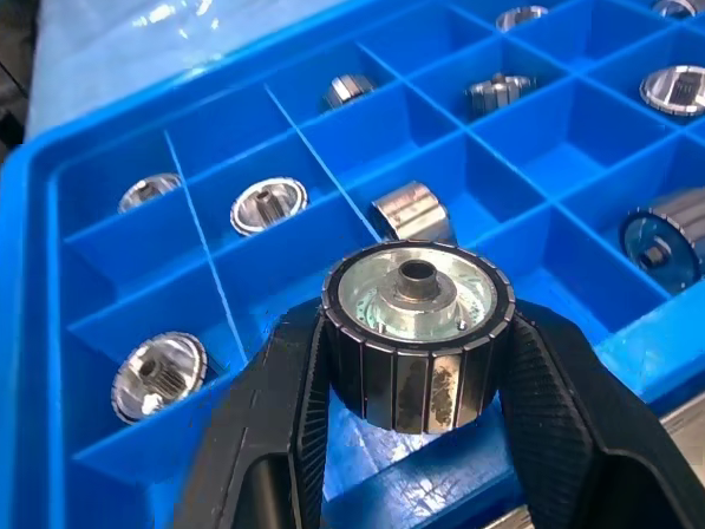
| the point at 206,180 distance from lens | 18.9 cm |
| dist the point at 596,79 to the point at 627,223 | 7.4 cm |
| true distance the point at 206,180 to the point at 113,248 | 4.6 cm |
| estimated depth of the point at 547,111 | 18.7 cm |
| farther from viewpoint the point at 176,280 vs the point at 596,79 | the point at 596,79 |
